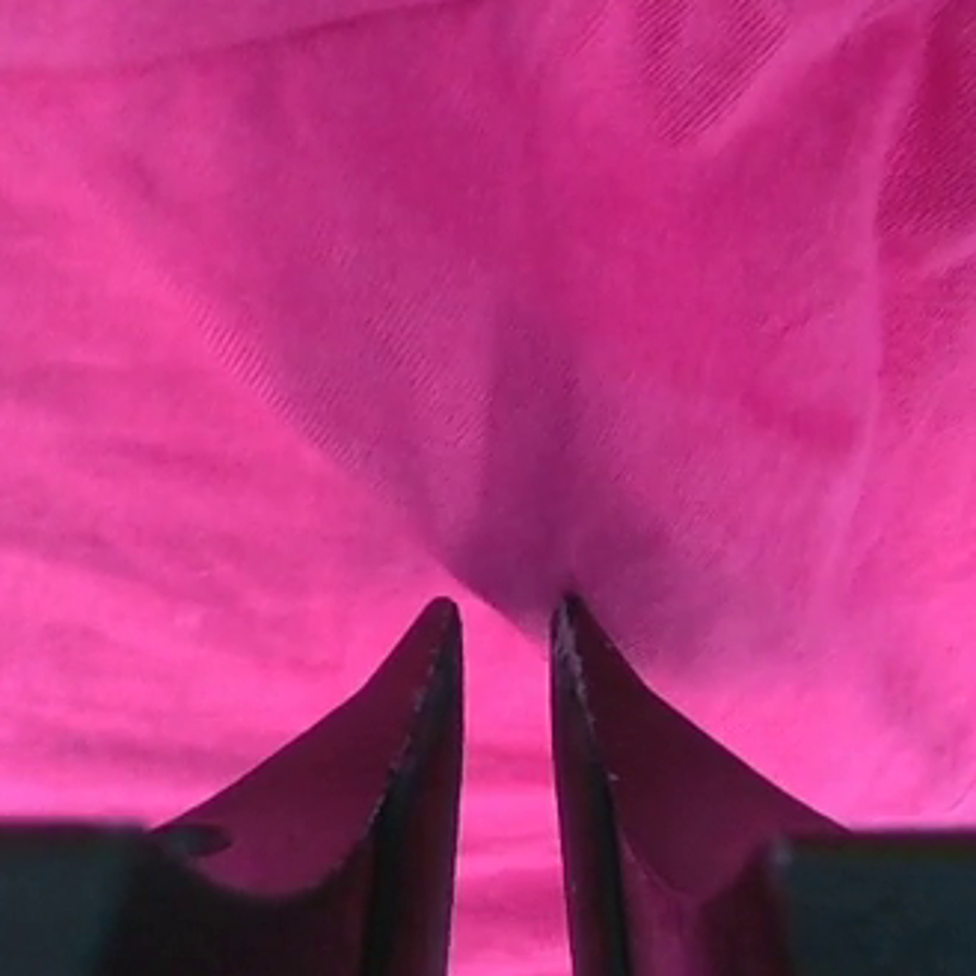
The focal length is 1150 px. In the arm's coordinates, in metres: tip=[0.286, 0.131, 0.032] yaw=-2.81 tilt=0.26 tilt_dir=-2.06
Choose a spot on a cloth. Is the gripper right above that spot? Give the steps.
Cloth: pixel (855, 223)
Going straight down, the gripper lands at: (495, 594)
Error right in the image ≈ 0.038 m
Error up in the image ≈ 0.053 m
Image right, in the arm's axes = (cos(yaw), sin(yaw)) = (cos(-2.81), sin(-2.81)) = (-0.946, -0.326)
Image up, in the arm's axes = (-sin(yaw), cos(yaw)) = (0.326, -0.946)
Move = error right × image right + error up × image up = 0.038 × (-0.946, -0.326) + 0.053 × (0.326, -0.946) = (-0.019, -0.063) m
Goal = tip + move = (0.286, 0.131) + (-0.019, -0.063) = (0.267, 0.068) m
Distance to move = √((-0.019)² + (-0.063)²) = 0.066 m
Lined up (within 0.02 m)? 0.066 ≥ 0.02, so no
